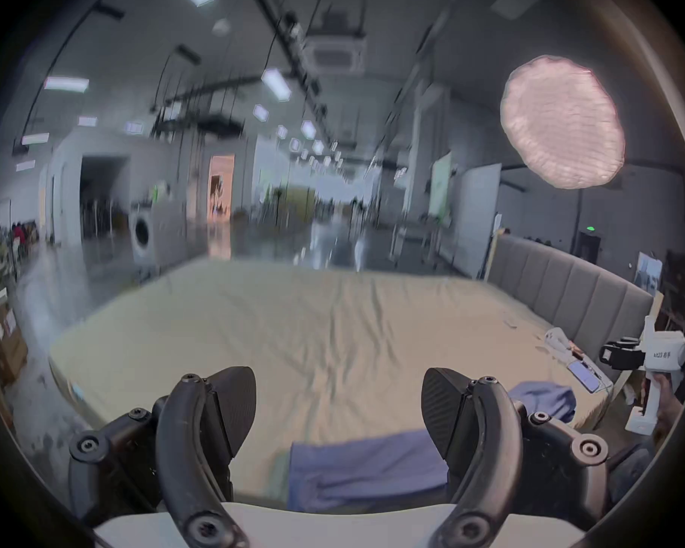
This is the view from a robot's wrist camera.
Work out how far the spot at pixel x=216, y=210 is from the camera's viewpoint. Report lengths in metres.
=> The camera is separated from the spot at pixel x=216, y=210 by 6.853 metres.
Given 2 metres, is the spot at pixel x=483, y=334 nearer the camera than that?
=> Yes
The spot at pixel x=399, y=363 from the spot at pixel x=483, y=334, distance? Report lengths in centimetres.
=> A straight line from the spot at pixel x=399, y=363 to the spot at pixel x=483, y=334 would be 41.0 centimetres long.
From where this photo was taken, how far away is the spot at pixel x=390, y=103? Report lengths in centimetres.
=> The range from the camera to the spot at pixel x=390, y=103 is 615.1 centimetres.
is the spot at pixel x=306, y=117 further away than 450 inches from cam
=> No
